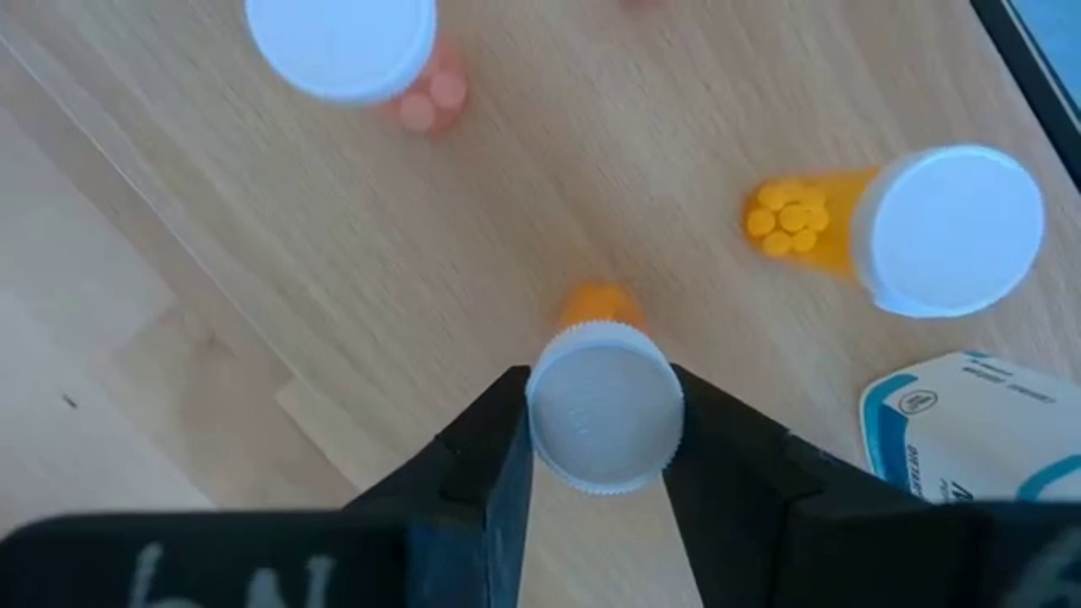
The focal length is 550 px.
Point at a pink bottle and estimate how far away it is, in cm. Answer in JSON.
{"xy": [347, 48], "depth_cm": 7.1}
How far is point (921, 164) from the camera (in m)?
0.081
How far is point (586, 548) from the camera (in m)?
0.150
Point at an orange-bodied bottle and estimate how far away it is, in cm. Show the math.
Position in the image: (603, 406)
Edges: (567, 481), (644, 332)
Size in pixels = √((644 − 567)² + (481 − 332)²) = 168 px
Physical size ≈ 2.7 cm
Distance = focal length × physical size / size in pixels = 550 × 2.7 / 168 = 8.8 cm
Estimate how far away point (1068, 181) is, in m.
0.131
